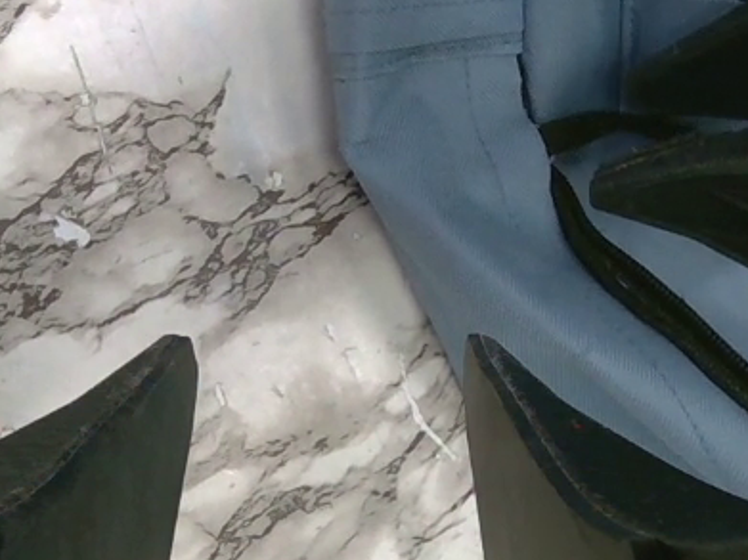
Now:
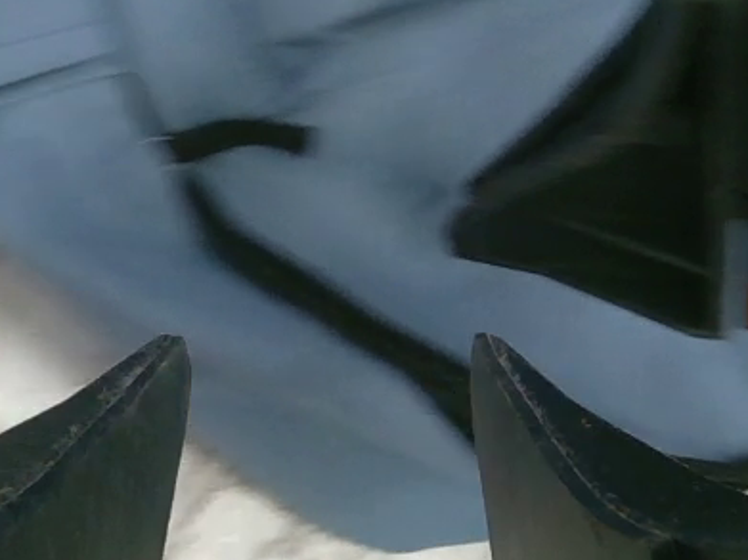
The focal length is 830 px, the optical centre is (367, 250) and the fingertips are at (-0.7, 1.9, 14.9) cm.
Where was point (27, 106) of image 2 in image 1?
[430, 69]
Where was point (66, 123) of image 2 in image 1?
[455, 94]
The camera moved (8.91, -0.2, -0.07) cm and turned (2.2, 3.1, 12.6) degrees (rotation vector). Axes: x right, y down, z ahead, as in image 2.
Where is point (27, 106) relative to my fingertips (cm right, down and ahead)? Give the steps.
In image 1: (430, 69)
Lens distortion: small
Corrected for the turn = (430, 69) rotated by (-2.2, -3.1, -12.6) degrees = (348, 98)
Parallax in x = 348 - 27 = 321 px
Pixels from centre = 348 - 367 = -19 px
Depth = (focal length · move right - pixels from centre · move ahead) / parallax = (830 · 8.91 - (-19) · (-0.07)) / 321 = (7395.3 - 1.33) / 321 = 7393.97 / 321 = 23.0 cm
Right of the camera = (x - centre x) · depth / focal length = (27 - 367) · 23.0 / 830 = -9.4 cm
Down from the camera = (y - centre y) · depth / focal length = (106 - 250) · 23.0 / 830 = -4.0 cm
From the fingertips = (right, down, depth) - fingertips = (-9.4, -4.0, 23.0) - (-0.7, 1.9, 14.9) = (-8.7, -5.9, 8.1) cm
Would closing now pinch that exact spot? no
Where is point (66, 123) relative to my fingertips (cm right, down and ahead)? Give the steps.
In image 1: (455, 94)
Lens distortion: small
Corrected for the turn = (455, 94) rotated by (-2.2, -3.1, -12.6) degrees = (377, 117)
Parallax in x = 377 - 66 = 311 px
Pixels from centre = 377 - 367 = 10 px
Depth = (focal length · move right - pixels from centre · move ahead) / parallax = (830 · 8.91 - 10 · (-0.07)) / 311 = (7395.3 - (-0.7)) / 311 = 7396 / 311 = 23.8 cm
Right of the camera = (x - centre x) · depth / focal length = (66 - 367) · 23.8 / 830 = -8.6 cm
Down from the camera = (y - centre y) · depth / focal length = (123 - 250) · 23.8 / 830 = -3.6 cm
From the fingertips = (right, down, depth) - fingertips = (-8.6, -3.6, 23.8) - (-0.7, 1.9, 14.9) = (-7.9, -5.5, 8.9) cm
Would closing now pinch that exact spot? no
